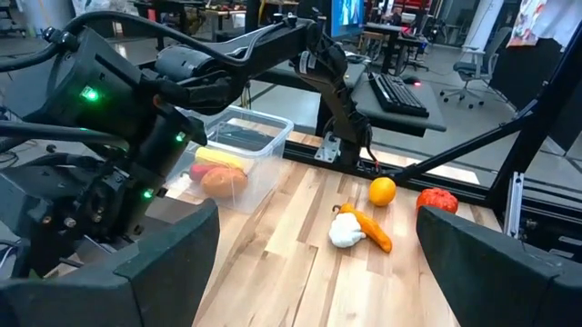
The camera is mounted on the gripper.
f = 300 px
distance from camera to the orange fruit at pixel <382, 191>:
63.6 centimetres
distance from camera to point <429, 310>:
44.1 centimetres
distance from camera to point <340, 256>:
51.6 centimetres
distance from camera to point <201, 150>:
53.2 centimetres
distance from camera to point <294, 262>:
49.3 centimetres
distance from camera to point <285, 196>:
65.0 centimetres
